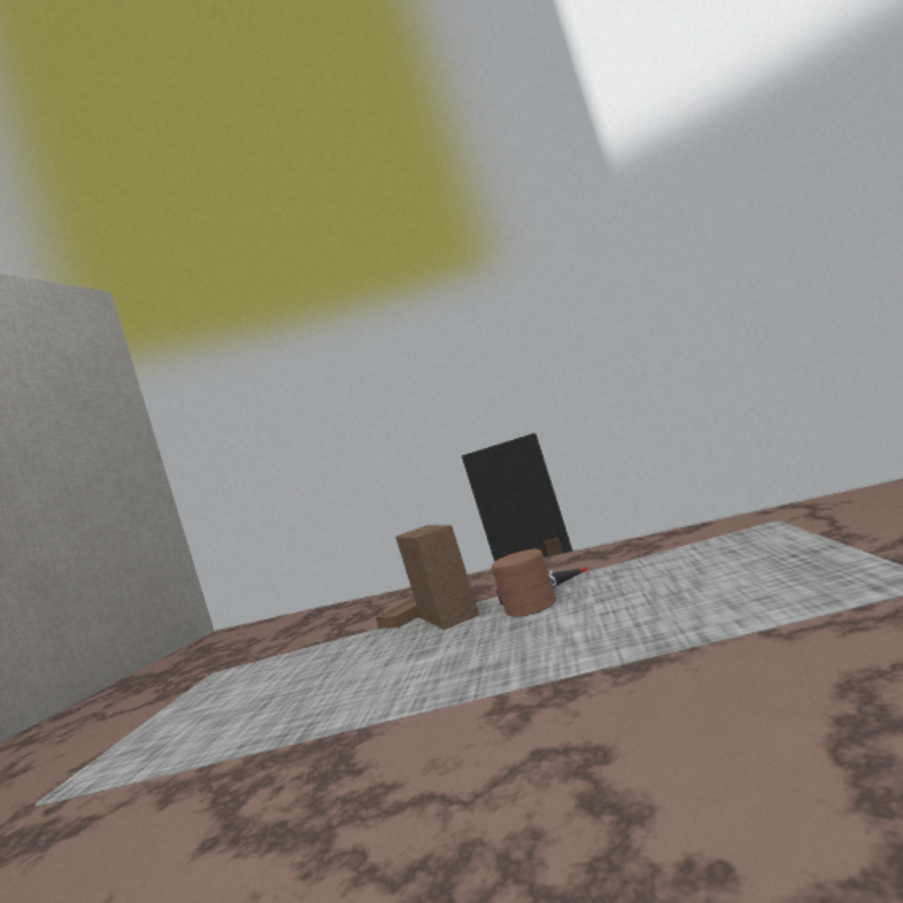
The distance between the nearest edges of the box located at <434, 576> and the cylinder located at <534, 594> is 2.9 centimetres.
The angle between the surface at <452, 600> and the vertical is 0°.
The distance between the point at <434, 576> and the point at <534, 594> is 9.3 centimetres.
